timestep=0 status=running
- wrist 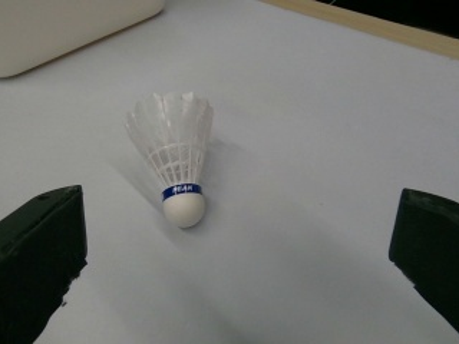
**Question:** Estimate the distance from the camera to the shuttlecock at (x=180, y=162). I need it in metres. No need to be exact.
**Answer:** 0.19 metres

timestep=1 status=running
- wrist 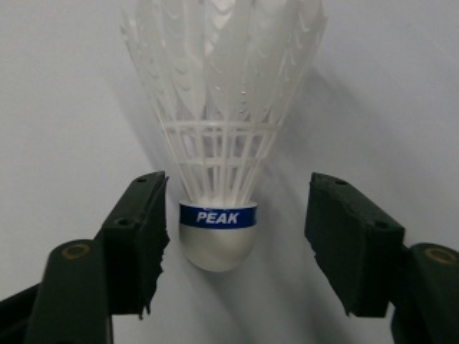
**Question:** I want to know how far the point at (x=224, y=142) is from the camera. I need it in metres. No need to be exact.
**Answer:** 0.09 metres

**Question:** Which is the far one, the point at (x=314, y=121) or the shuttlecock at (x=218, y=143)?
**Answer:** the point at (x=314, y=121)

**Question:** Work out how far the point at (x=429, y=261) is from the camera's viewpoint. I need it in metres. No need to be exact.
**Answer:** 0.06 metres

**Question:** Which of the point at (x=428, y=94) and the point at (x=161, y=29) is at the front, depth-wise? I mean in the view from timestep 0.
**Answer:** the point at (x=428, y=94)

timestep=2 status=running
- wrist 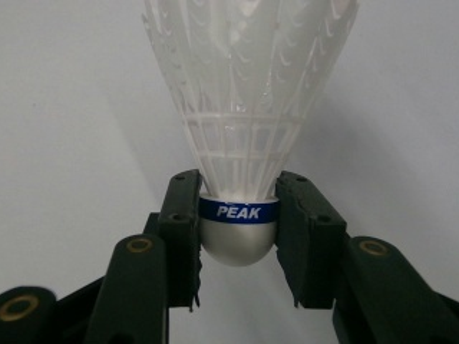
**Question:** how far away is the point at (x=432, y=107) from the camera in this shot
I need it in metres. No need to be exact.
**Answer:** 0.17 metres

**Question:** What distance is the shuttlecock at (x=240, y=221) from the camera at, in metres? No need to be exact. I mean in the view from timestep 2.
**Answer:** 0.07 metres

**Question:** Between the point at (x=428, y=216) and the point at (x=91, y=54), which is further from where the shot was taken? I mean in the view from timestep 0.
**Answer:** the point at (x=91, y=54)

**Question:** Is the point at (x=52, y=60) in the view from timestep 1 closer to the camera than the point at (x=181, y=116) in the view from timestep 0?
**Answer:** yes

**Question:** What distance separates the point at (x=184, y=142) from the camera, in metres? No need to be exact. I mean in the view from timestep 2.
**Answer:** 0.17 metres

